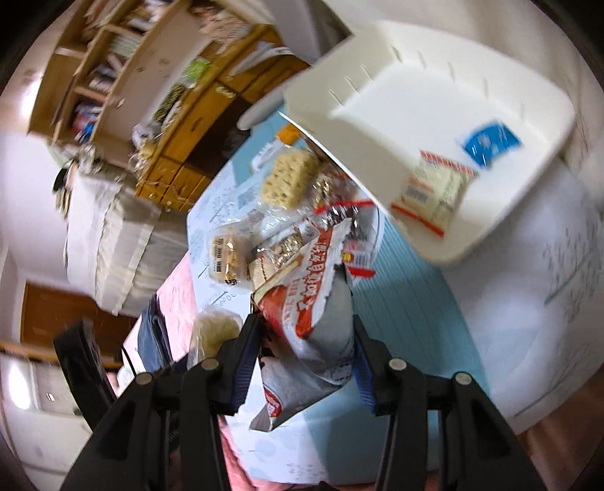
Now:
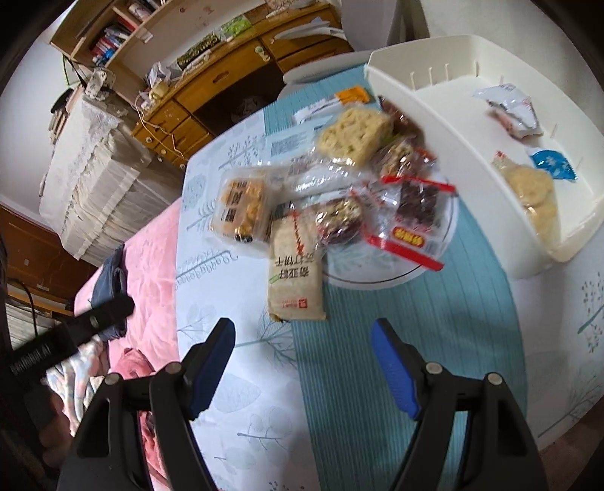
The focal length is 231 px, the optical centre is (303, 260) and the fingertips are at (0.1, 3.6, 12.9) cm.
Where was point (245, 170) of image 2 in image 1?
[220, 229]
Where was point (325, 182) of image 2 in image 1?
[278, 224]
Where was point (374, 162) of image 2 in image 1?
[309, 195]
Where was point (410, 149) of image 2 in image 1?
[329, 180]
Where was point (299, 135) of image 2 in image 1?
[254, 185]
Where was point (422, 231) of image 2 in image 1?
[350, 248]
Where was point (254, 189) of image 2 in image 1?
[228, 244]
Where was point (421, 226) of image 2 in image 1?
[348, 244]
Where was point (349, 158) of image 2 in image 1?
[283, 205]
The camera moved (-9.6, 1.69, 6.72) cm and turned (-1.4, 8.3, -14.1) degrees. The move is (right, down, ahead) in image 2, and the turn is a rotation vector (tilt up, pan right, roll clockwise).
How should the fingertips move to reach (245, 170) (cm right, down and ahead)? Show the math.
In image 1: (220, 229)
Lens distortion: small
With the camera's turn undone = (220, 229) rotated by (1.4, -8.3, 14.1) degrees = (191, 196)
Shift in x = 191 - 245 = -54 px
Pixels from centre = 191 - 303 = -112 px
Depth = (focal length * move right - pixels from centre * move ahead) / shift = (231 * (-9.6) - (-112) * 6.72) / (-54) = (-2217.6 - (-752.64)) / (-54) = -1464.96 / (-54) = 27.1 cm
Right of the camera ~ -7.4 cm
Down from the camera ~ -11.3 cm
From the fingertips = (right, down, depth) - fingertips = (-7.4, -11.3, 27.1) - (0.1, 3.6, 12.9) = (-7.5, -14.9, 14.2) cm
Is that point where the fingertips would close? no
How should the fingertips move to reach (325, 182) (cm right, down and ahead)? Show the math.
In image 1: (278, 224)
Lens distortion: small
With the camera's turn undone = (278, 224) rotated by (1.4, -8.3, 14.1) degrees = (254, 208)
Shift in x = 254 - 325 = -71 px
Pixels from centre = 254 - 303 = -49 px
Depth = (focal length * move right - pixels from centre * move ahead) / shift = (231 * (-9.6) - (-49) * 6.72) / (-71) = (-2217.6 - (-329.28)) / (-71) = -1888.32 / (-71) = 26.6 cm
Right of the camera ~ 2.7 cm
Down from the camera ~ -9.3 cm
From the fingertips = (right, down, depth) - fingertips = (2.7, -9.3, 26.6) - (0.1, 3.6, 12.9) = (2.6, -12.9, 13.7) cm
Is that point where the fingertips would close? no
